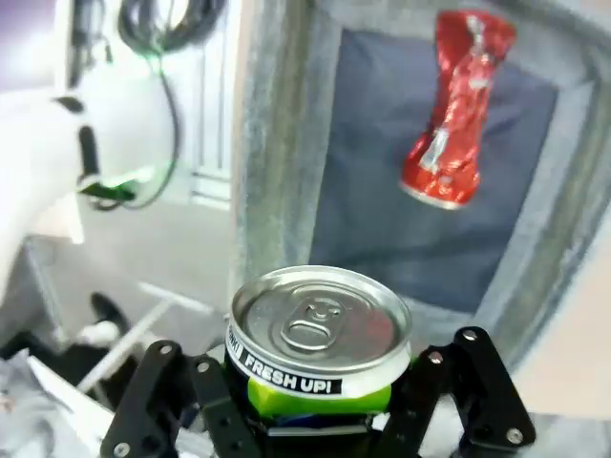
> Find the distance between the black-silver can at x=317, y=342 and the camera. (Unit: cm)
Close to 9.9 centimeters.
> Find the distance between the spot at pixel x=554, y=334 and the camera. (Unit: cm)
Close to 27.2 centimeters.
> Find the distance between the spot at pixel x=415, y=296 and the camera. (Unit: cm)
Close to 29.3 centimeters.
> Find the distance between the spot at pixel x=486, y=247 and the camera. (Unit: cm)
Close to 25.3 centimeters.
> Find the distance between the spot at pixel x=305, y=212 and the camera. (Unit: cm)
Close to 28.9 centimeters.
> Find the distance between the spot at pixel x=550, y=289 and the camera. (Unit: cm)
Close to 19.9 centimeters.
